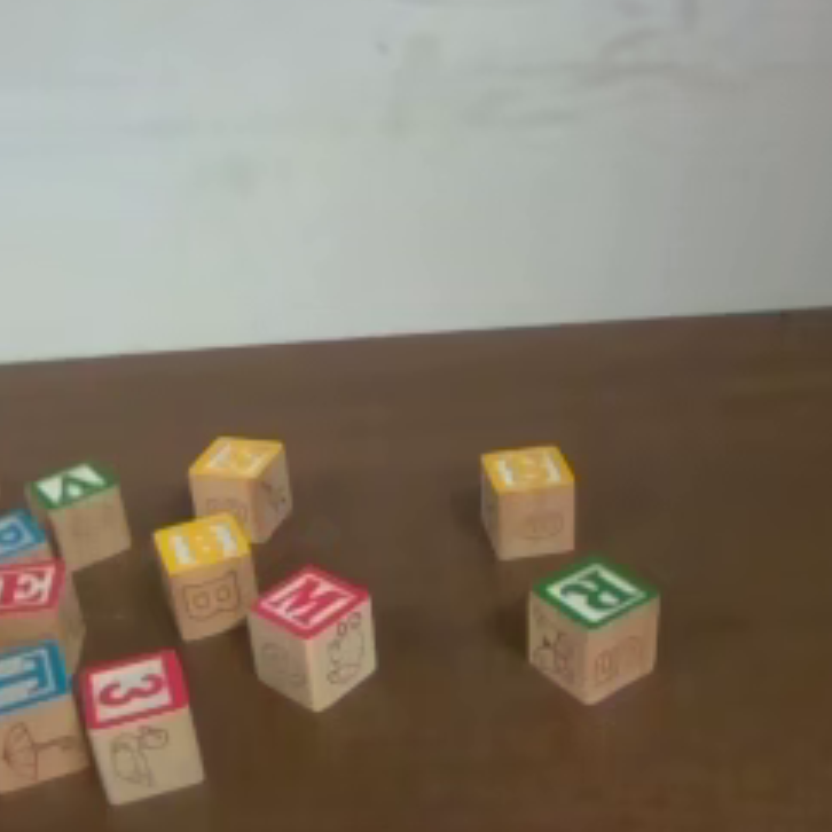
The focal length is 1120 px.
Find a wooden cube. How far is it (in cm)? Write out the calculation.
Position in the image: (314, 644)
Edge pixels: (259, 676), (369, 599)
Span in the image = sqrt((369 - 259)**2 + (676 - 599)**2) = 134 px
True span ~ 4.6 cm
Distance from the camera = focal length * true span / span in the image = 1120 * 4.6 / 134 = 38.4 cm
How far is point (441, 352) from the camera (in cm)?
60.5
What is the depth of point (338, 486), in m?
0.489
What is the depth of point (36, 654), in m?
0.350
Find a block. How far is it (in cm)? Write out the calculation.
Position in the image: (596, 606)
Edge pixels: (533, 663), (659, 592)
Span in the image = sqrt((659 - 533)**2 + (663 - 592)**2) = 145 px
True span ~ 4.7 cm
Distance from the camera = focal length * true span / span in the image = 1120 * 4.7 / 145 = 36.3 cm
